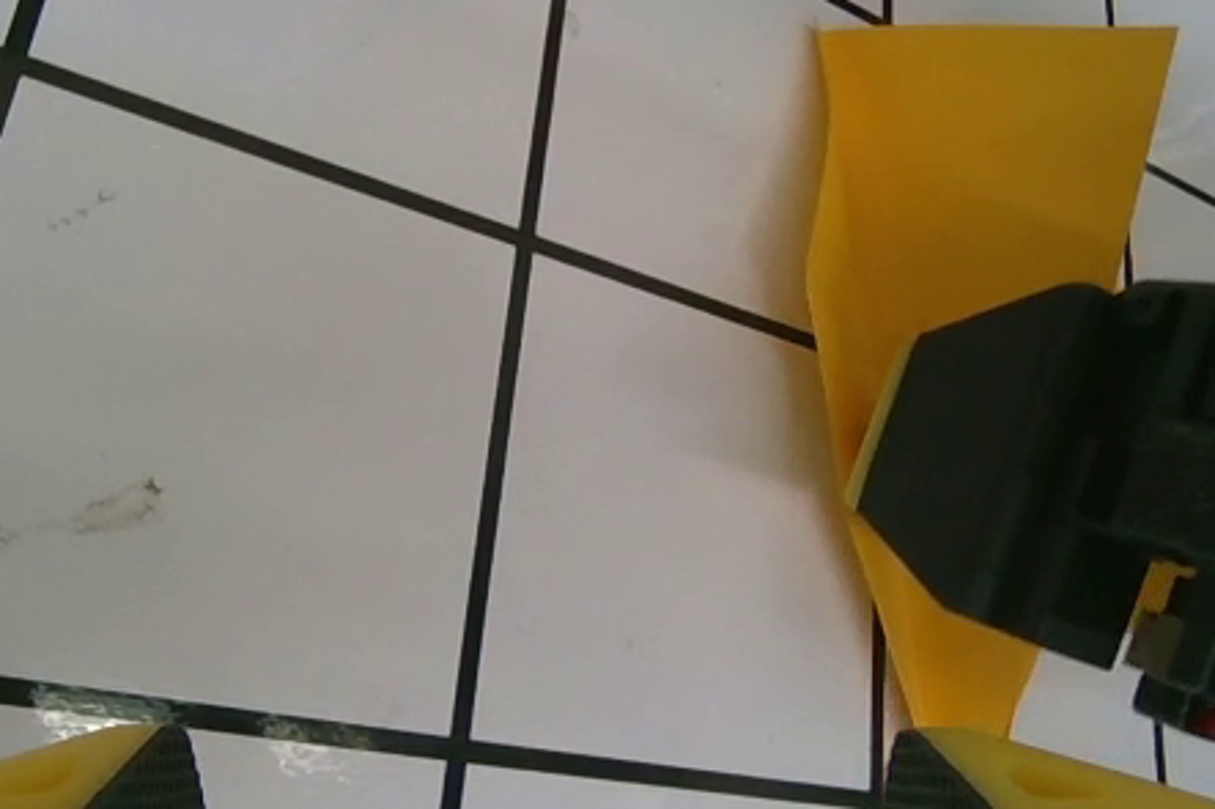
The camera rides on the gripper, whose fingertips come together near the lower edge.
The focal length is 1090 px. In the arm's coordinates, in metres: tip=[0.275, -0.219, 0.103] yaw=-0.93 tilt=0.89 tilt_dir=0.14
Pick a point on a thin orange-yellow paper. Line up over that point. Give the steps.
Thin orange-yellow paper: at (985, 149)
Where the gripper would land: (239, 742)
Offset right in the picture: about 0.169 m
Offset up in the picture: about 0.137 m
Picture right, in the arm's axes = (cos(yaw), sin(yaw)) = (cos(-0.93), sin(-0.93)) = (0.598, -0.802)
Picture up, in the arm's axes = (-sin(yaw), cos(yaw)) = (0.802, 0.598)
Move = offset right * picture right + offset up * picture up = 0.169 * (0.598, -0.802) + 0.137 * (0.802, 0.598) = (0.211, -0.054) m
Goal = tip + move = (0.275, -0.219) + (0.211, -0.054) = (0.486, -0.273) m
Length of the move = sqrt(0.211^2 + (-0.054)^2) = 0.218 m
Lined up before the move (within 0.02 m)? 0.218 >= 0.02, so no
